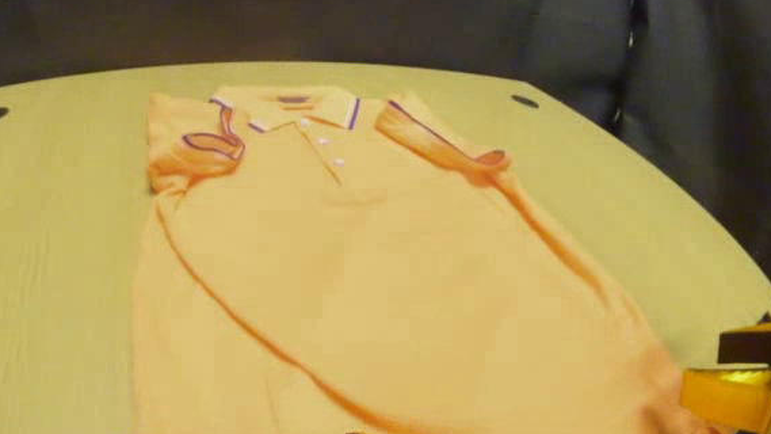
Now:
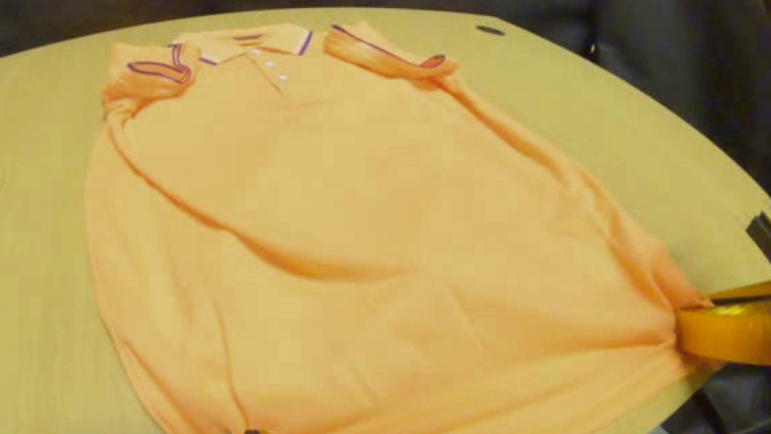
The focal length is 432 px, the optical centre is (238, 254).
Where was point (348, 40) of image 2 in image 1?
[404, 119]
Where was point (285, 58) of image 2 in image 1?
[336, 134]
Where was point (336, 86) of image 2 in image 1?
[392, 175]
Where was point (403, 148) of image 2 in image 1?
[463, 263]
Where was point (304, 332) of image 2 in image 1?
out of view
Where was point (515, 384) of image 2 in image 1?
out of view
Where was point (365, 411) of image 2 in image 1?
out of view
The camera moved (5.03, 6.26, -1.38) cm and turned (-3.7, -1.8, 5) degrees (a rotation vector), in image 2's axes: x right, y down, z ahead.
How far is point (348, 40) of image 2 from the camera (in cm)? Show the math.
In image 1: (404, 119)
Lens distortion: too large to triangulate
Depth by eye: about 40.7 cm
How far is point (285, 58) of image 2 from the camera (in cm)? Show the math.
In image 1: (336, 134)
Lens distortion: too large to triangulate
Depth by eye: about 43.3 cm
